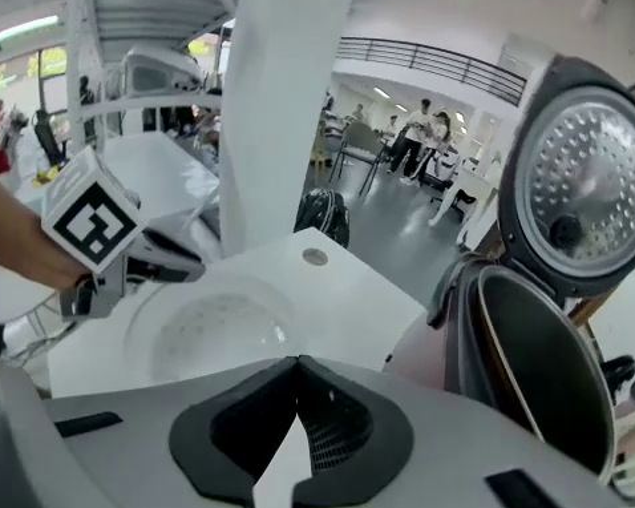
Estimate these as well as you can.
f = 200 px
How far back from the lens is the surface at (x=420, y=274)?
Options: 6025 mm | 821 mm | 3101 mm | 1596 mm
1596 mm
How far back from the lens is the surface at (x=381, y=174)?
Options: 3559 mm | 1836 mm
3559 mm
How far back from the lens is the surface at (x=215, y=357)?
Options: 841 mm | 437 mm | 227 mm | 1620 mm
227 mm
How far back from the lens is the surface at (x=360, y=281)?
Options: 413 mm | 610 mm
413 mm
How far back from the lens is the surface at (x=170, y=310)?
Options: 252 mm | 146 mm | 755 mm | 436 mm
252 mm
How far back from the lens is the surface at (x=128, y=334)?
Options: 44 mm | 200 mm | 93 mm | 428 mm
200 mm
